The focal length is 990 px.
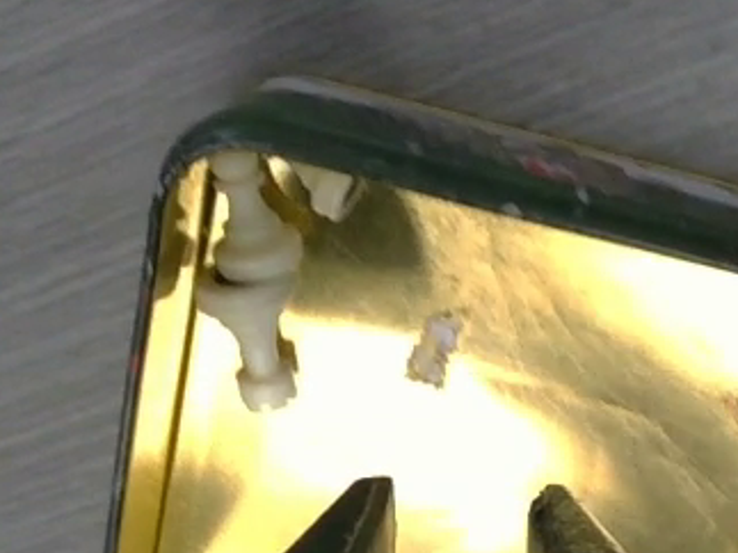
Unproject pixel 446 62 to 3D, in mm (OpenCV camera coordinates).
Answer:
(15, -38, 181)

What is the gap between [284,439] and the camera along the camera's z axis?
20.4 cm

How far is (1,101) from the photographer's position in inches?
7.44

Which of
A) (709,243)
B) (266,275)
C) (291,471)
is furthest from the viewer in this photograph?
(291,471)

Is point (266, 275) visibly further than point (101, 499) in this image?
No

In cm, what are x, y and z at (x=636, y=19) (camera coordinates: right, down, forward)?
(4.8, -4.5, 17.7)

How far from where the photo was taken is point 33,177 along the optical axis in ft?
0.632

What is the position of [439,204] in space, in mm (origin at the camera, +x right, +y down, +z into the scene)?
(14, -13, 185)

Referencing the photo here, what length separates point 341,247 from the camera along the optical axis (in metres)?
0.189

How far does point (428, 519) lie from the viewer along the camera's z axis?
8.19 inches

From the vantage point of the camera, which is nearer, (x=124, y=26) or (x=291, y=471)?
(x=124, y=26)

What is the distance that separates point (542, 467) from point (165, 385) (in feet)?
0.256

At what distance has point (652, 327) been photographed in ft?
0.628

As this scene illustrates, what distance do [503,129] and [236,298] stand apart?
57mm

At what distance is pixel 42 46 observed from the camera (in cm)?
18.5

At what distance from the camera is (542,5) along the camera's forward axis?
0.582 feet

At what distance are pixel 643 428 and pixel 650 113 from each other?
6.4 centimetres

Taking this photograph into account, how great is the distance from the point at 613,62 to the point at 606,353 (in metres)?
0.056

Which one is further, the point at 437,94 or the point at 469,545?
the point at 469,545

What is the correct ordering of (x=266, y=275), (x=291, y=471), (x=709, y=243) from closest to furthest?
1. (x=709, y=243)
2. (x=266, y=275)
3. (x=291, y=471)

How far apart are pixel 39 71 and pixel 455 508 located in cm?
11.6

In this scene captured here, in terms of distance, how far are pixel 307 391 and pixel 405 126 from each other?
65 millimetres

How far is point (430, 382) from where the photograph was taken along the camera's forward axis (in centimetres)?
19.7
